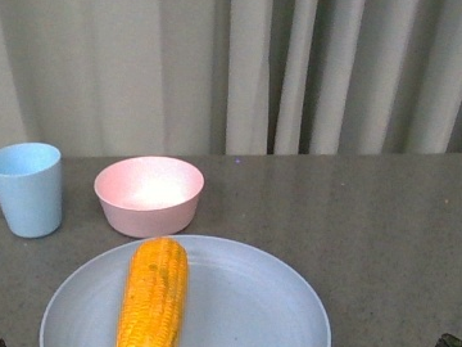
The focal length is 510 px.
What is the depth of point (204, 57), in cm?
65.3
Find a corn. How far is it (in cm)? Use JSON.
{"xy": [149, 320], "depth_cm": 37.5}
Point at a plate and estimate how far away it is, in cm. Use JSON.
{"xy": [256, 336], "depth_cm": 41.8}
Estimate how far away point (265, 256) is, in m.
0.47
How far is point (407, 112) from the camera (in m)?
0.72
